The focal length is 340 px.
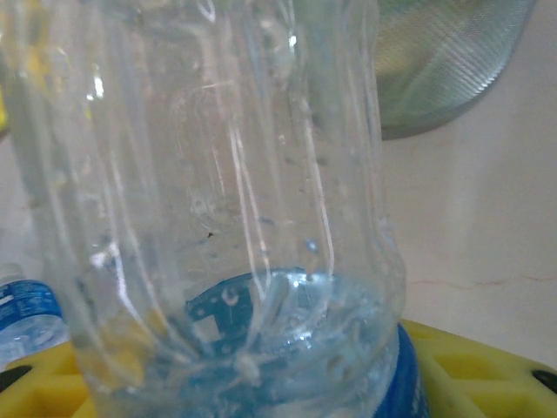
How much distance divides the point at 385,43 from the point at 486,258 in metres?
0.166

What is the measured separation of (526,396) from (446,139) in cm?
26.6

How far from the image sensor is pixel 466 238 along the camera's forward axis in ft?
0.832

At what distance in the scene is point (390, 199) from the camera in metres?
0.283

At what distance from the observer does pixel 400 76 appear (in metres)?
0.219

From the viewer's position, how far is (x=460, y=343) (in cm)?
7.4

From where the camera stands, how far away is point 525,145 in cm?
26.3

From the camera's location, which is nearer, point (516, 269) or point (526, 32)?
point (516, 269)

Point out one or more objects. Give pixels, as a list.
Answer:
- clear bottle [218, 192]

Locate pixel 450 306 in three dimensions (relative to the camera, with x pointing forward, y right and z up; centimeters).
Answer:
(24.2, 12.3, -6.9)

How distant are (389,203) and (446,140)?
0.072 meters

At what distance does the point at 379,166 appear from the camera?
0.296 metres

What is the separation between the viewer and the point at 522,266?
0.773ft

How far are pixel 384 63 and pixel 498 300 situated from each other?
17.7 centimetres

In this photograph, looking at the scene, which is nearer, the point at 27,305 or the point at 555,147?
the point at 555,147

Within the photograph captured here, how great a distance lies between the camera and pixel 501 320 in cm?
22.9

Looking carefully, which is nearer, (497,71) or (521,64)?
(497,71)

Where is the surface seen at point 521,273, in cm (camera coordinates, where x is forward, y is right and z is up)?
(23.4, 16.9, -4.5)
